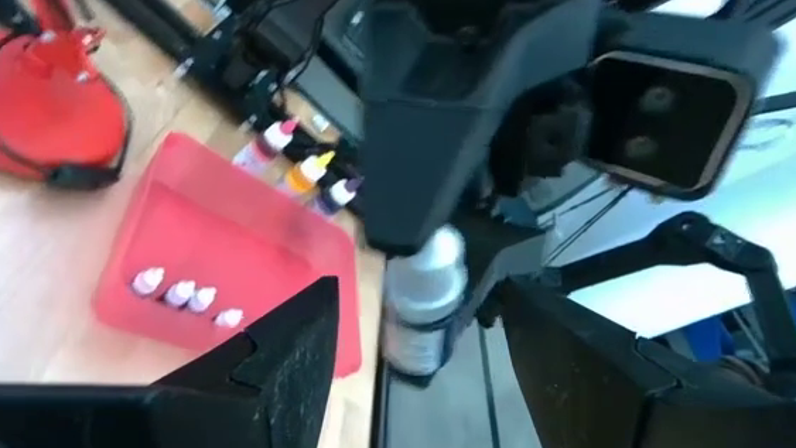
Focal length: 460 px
Is the list [the bottle at <426, 277>, the cap at <277, 133>] already sorted by image x from largest to smallest, with x growing rightward? yes
Imagine showing someone this image flipped left-to-right; which object would they see farther right, the bottle at <426, 277> or the cap at <277, 133>? the cap
Suppose we store range-from-camera for the bottle at <426, 277> and the cap at <277, 133>. Which gets the minimum of the two ranges, the bottle at <426, 277> or the cap at <277, 133>? the bottle
